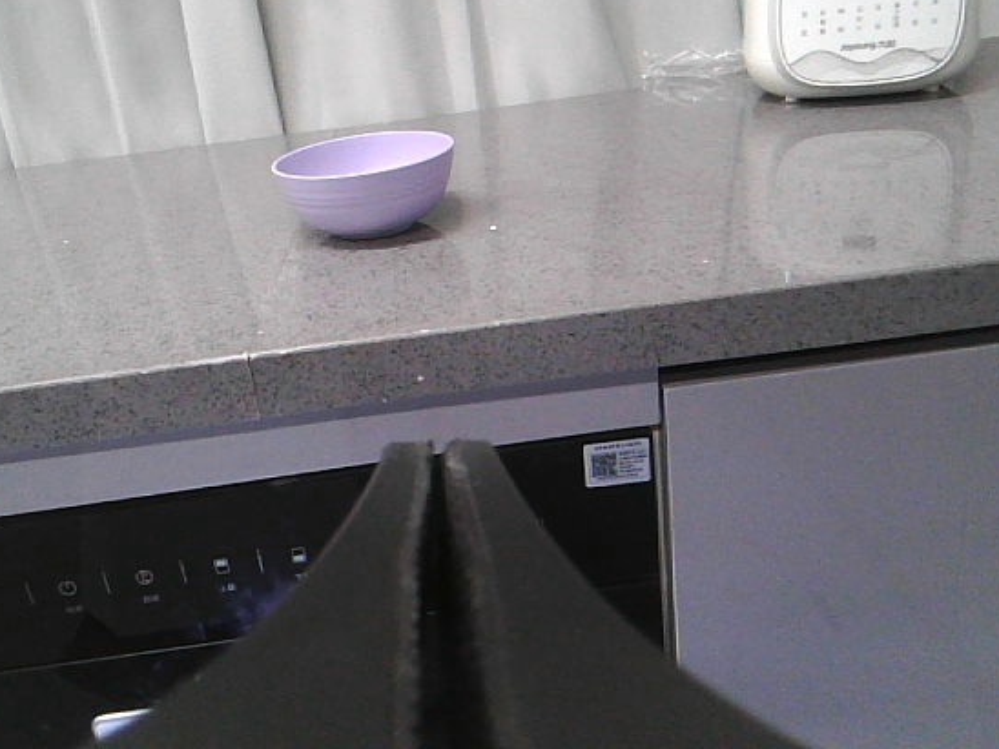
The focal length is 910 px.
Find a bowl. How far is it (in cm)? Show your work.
Pixel: (365, 184)
Edges: (284, 196), (447, 176)
Span in the image = √((447 - 284)² + (196 - 176)²) = 164 px
Actual span ≈ 11.4 cm
Distance = focal length · actual span / span in the image = 910 · 11.4 / 164 = 63.3 cm
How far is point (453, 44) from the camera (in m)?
1.08
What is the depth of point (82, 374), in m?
0.50
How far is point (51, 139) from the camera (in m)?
1.10
